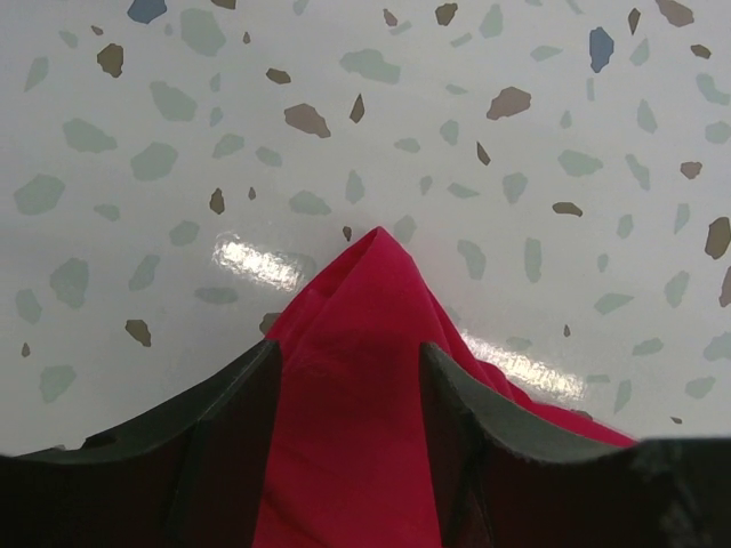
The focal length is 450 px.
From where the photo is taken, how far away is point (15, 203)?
0.173m

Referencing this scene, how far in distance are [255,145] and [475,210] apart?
9.7cm

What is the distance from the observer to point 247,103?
7.28 inches

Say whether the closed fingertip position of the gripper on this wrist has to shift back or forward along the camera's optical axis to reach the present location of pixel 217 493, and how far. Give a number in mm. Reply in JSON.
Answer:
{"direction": "back", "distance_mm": 63}

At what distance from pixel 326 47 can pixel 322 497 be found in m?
0.183

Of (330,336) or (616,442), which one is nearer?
(330,336)

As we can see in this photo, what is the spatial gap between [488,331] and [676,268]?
0.094 metres

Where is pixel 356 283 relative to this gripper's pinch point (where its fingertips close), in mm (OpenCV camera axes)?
(2, -22, 18)

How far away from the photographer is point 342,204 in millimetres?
186

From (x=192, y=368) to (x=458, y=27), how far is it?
185mm

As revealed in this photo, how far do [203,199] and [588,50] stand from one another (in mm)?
185

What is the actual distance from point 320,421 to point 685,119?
0.214 meters

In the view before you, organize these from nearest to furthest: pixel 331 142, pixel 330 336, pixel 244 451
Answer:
pixel 244 451, pixel 330 336, pixel 331 142

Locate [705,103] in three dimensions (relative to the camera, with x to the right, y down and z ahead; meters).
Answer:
(0.157, -0.082, 0.208)

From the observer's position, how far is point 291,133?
0.610 ft

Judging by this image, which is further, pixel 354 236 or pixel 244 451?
pixel 354 236

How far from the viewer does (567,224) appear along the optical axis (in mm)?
196

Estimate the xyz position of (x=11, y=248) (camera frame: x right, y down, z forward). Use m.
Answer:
(-0.141, -0.011, 0.171)

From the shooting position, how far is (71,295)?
0.173 m

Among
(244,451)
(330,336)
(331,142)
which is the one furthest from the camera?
(331,142)

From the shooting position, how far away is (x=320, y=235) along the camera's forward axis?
0.184 m

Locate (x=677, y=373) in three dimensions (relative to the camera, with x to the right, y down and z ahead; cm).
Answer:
(13.7, 4.3, 19.7)

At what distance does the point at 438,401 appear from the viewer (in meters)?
0.108

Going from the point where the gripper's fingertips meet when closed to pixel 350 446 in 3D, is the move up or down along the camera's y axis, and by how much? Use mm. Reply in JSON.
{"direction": "down", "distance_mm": 41}

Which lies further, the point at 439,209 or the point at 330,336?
the point at 439,209

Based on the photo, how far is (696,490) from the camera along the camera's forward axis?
0.103 ft

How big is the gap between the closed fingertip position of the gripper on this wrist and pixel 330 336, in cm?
2.1
